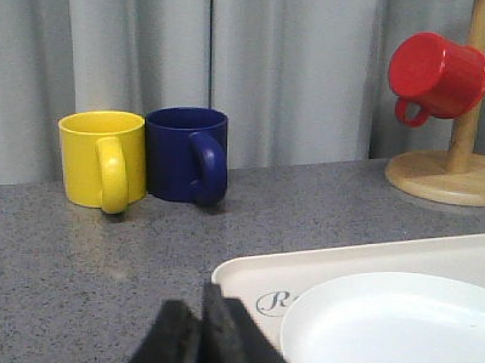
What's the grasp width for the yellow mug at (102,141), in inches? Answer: It measures about 3.3 in.
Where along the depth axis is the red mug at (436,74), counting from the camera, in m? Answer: Somewhere near 0.554 m.
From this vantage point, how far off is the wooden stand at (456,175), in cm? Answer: Maybe 66.2 cm.
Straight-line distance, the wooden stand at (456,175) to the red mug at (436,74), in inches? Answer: Looks like 6.0 in.
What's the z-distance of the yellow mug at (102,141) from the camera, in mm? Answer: Depth: 579 mm.
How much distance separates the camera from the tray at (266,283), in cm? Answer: The depth is 47.5 cm.
